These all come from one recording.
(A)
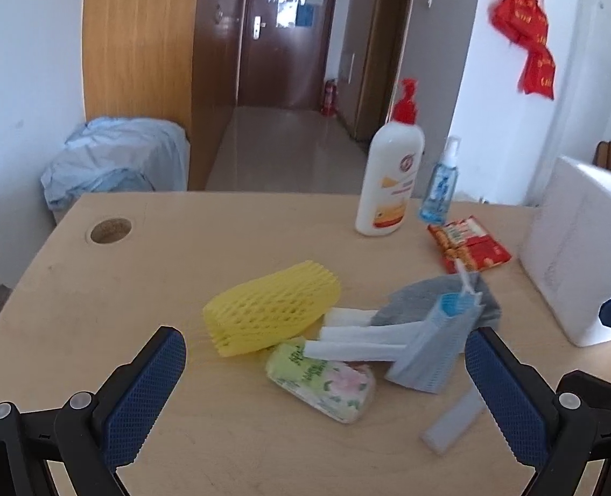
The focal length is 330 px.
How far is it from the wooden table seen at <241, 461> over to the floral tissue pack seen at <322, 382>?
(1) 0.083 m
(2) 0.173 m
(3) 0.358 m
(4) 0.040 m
(1) 0.083 m
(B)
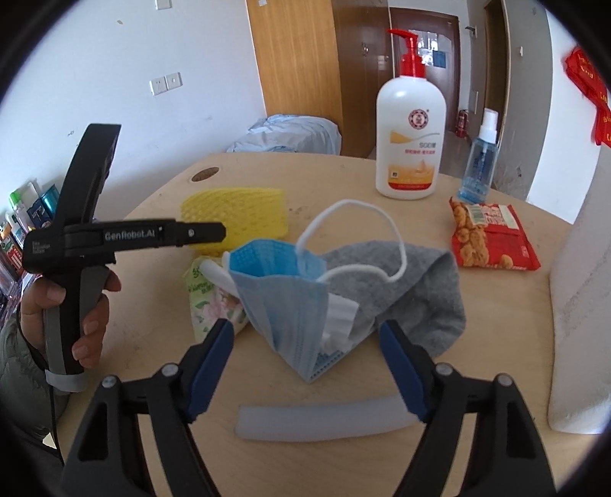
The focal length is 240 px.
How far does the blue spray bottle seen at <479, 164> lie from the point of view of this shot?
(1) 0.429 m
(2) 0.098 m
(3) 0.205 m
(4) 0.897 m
(3) 0.205 m
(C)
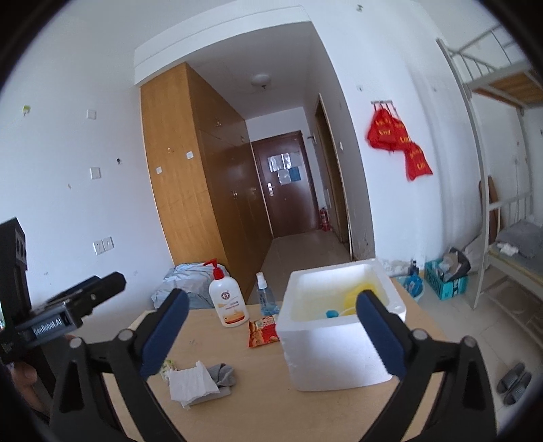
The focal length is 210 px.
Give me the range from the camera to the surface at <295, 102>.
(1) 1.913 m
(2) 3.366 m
(2) 3.366 m
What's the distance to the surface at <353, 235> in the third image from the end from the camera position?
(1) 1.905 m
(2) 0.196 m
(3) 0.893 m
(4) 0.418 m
(4) 0.418 m
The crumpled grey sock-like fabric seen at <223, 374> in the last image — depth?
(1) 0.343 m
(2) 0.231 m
(1) 0.343 m
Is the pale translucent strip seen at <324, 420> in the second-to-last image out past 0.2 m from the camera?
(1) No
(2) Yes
(1) No
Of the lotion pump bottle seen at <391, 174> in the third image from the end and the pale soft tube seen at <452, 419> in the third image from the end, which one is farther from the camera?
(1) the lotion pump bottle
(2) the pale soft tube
(1) the lotion pump bottle
